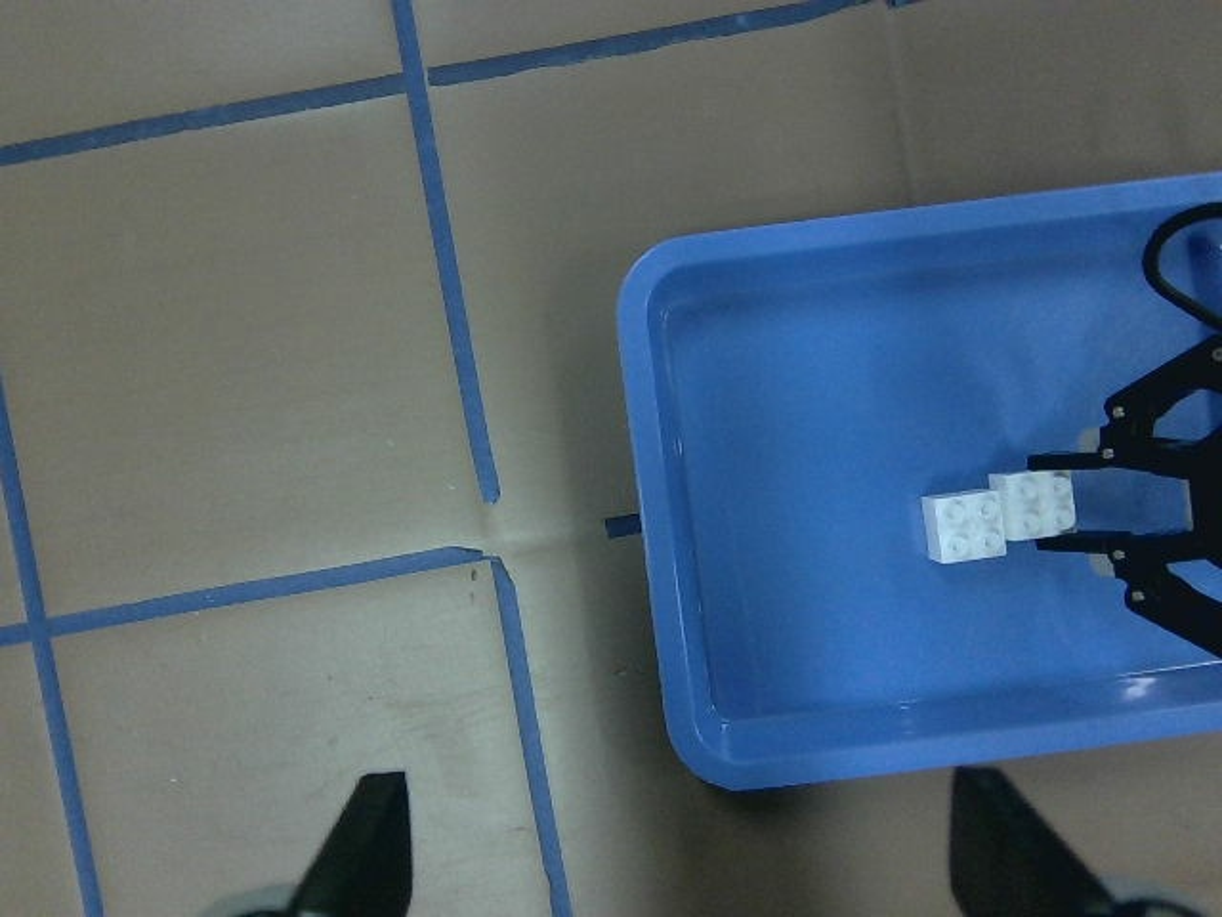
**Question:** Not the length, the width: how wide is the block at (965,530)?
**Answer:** About 3.5 cm across.

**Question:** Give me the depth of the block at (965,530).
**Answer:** About 43.1 cm from the camera.

